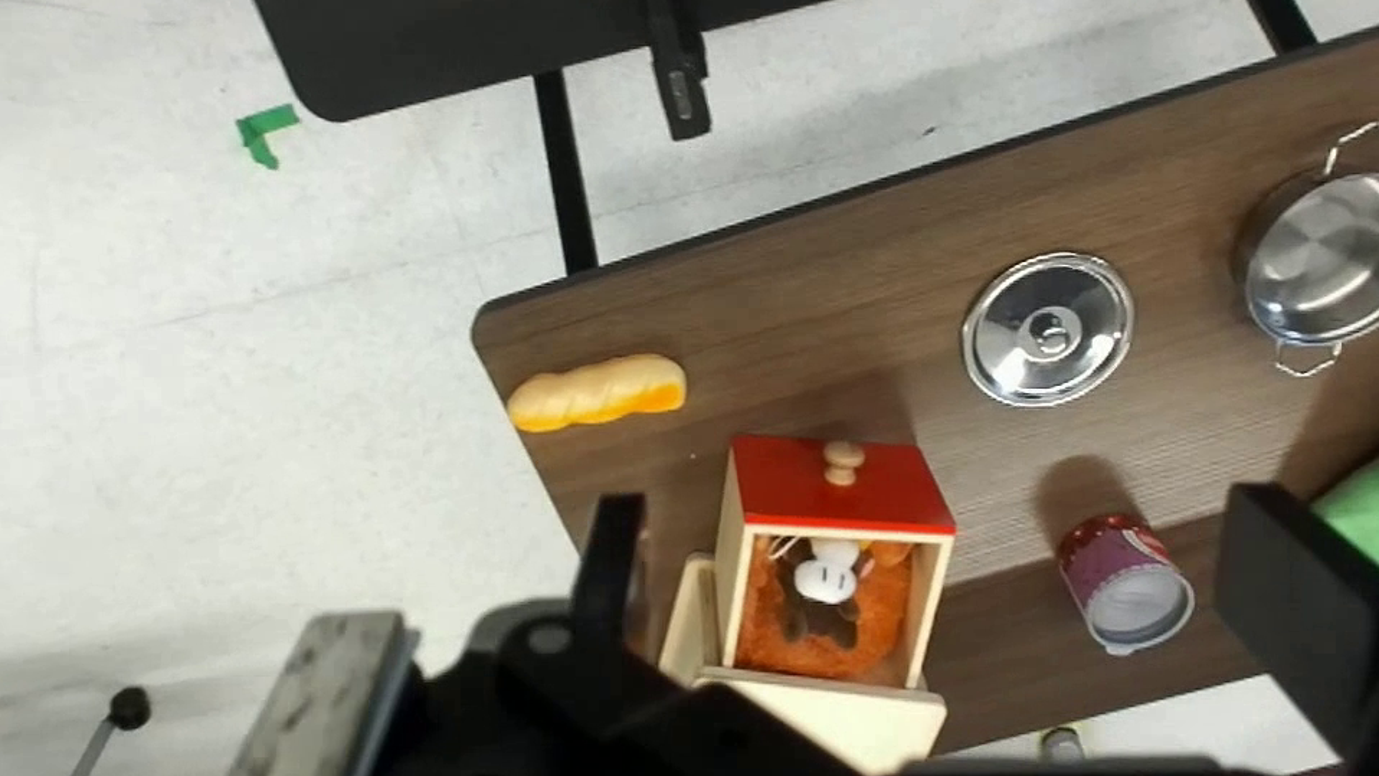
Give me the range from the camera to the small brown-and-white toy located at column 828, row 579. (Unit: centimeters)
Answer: Somewhere near 60.5 cm.
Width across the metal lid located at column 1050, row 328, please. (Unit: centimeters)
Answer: About 9.5 cm.
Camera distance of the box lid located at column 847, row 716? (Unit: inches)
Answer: Looks like 24.0 in.
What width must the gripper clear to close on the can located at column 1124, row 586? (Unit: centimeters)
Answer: roughly 6.2 cm
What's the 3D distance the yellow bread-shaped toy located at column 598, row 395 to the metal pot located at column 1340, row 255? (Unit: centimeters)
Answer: 40.9 cm or so.
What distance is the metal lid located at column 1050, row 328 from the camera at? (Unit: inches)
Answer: About 23.6 in from the camera.
